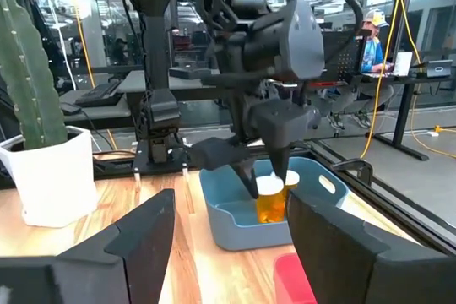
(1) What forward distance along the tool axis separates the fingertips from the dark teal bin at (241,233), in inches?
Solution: About 8.3 in.
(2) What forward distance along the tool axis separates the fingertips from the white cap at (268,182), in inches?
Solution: About 11.2 in.
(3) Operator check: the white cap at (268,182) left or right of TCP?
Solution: Confirmed: right.
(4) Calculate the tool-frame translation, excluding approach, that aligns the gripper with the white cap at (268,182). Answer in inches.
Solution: To line the gripper up with the white cap at (268,182) in its own frame, it should move 3.2 in right and 5.4 in down.
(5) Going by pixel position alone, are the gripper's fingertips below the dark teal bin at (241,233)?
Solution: No.
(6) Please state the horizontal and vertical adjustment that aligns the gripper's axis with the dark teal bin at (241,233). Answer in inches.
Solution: The gripper should go 1.3 in right and 6.9 in down.
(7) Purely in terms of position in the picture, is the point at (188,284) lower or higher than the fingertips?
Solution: In the picture, the point at (188,284) appears lower than the fingertips.
